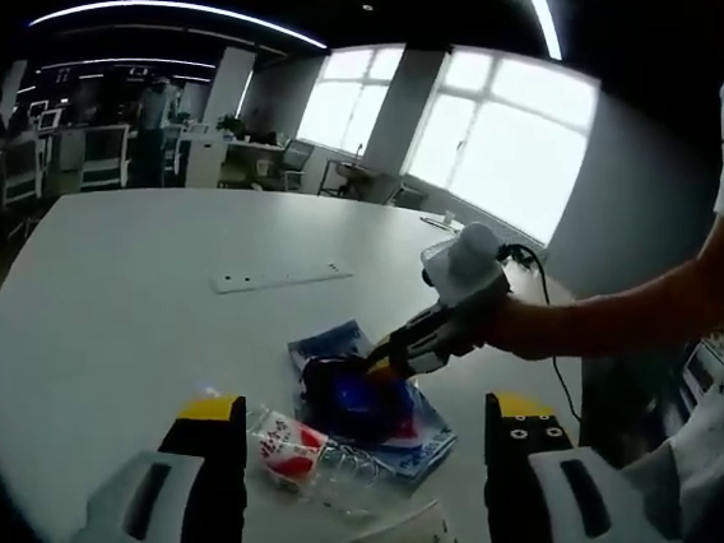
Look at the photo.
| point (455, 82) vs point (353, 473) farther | Point (455, 82) |
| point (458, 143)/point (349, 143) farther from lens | Point (349, 143) |
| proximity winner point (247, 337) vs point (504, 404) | Point (504, 404) |
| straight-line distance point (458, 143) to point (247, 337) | 277.6 cm |
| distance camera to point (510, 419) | 7.6 cm |
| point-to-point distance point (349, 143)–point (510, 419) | 382.2 cm |
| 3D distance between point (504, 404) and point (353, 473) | 18.4 cm |
